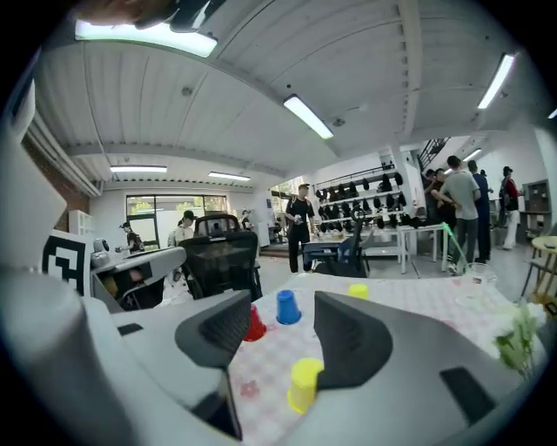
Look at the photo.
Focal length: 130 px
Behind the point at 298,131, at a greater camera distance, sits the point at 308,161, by 1.45 m.
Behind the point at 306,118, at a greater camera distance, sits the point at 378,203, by 0.75 m.
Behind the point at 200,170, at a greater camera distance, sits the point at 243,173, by 0.77 m.
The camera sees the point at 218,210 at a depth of 4.83 m.
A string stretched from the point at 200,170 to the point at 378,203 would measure 4.50 m.
